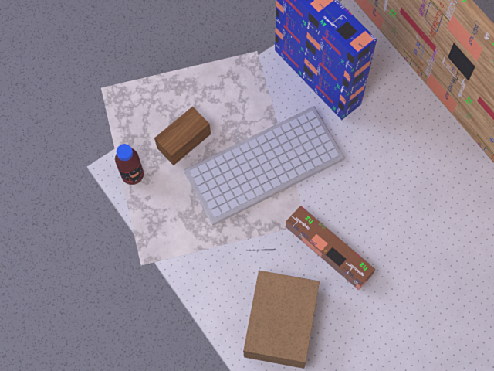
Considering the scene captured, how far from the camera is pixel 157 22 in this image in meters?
2.880

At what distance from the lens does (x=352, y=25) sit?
1.753 m

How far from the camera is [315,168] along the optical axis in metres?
1.953

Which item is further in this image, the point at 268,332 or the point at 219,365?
the point at 219,365

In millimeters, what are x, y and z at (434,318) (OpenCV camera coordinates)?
(359, 255, 1863)

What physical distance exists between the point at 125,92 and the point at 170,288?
0.751 meters

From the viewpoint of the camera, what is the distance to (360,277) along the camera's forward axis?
1.850m

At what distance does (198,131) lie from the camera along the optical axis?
6.355 ft

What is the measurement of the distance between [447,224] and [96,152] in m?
1.173

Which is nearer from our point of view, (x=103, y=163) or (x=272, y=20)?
(x=103, y=163)

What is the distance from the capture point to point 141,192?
1955mm

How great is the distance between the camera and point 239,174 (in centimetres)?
194.8

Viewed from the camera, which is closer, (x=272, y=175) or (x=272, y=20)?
(x=272, y=175)

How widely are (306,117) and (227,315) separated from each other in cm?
43.9

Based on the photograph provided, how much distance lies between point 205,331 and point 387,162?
50.2 cm

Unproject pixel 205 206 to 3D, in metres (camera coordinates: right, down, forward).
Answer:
(-0.082, 0.042, 1.929)

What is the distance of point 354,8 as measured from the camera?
208.9 cm
